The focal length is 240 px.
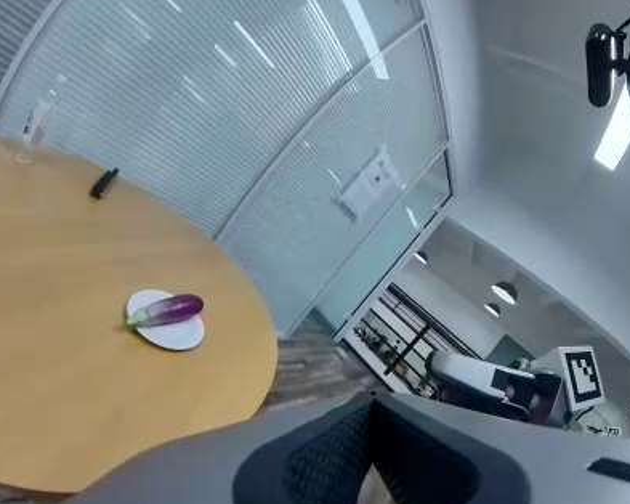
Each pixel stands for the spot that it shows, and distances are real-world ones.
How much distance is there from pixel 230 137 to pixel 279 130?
0.788 feet

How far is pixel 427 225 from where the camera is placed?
2594 millimetres

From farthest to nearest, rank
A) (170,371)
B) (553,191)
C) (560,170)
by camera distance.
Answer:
(553,191) → (560,170) → (170,371)

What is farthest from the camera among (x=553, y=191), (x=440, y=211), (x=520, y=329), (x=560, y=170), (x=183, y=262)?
(x=520, y=329)

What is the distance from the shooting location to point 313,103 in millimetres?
1138

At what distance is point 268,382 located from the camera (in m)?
0.48

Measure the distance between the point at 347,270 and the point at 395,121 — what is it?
49.13 inches

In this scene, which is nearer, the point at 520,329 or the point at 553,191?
the point at 553,191

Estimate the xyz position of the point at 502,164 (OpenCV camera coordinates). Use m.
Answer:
(1.958, -1.002, 2.060)

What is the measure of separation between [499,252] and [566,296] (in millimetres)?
852

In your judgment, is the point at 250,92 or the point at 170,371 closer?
the point at 170,371

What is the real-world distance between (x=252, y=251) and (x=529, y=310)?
14.870 feet

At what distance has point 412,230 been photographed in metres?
2.49

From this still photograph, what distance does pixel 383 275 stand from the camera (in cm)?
268.4

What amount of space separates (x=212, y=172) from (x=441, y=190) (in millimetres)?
2264

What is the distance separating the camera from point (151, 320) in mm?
398

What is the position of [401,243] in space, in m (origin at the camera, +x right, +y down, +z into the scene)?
(0.931, -0.105, 2.519)

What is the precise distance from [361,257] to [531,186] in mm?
1987

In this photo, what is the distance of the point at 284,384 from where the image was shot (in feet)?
5.14

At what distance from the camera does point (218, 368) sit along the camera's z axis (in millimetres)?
433

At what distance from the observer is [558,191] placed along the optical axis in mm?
1606

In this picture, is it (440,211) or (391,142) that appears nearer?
(391,142)

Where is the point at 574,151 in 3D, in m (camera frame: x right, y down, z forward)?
(2.070, -0.912, 1.236)
